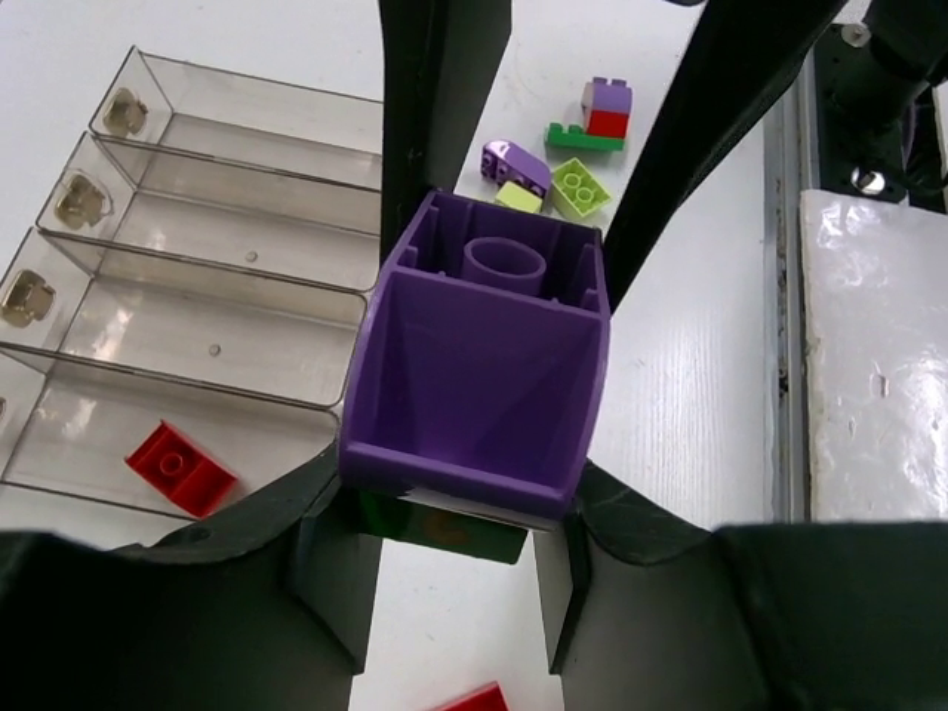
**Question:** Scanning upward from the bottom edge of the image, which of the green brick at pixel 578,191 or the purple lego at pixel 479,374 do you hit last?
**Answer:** The green brick

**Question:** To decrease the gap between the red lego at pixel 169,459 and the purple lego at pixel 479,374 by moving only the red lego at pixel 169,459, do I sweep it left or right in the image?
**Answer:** Right

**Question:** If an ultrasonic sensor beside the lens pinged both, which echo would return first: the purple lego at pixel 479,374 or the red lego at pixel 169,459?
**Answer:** The purple lego

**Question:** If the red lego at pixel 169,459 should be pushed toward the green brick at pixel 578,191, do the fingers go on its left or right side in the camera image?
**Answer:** Left

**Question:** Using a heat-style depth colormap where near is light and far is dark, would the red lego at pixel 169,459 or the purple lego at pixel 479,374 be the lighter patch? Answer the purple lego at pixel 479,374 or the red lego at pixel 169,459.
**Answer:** The purple lego

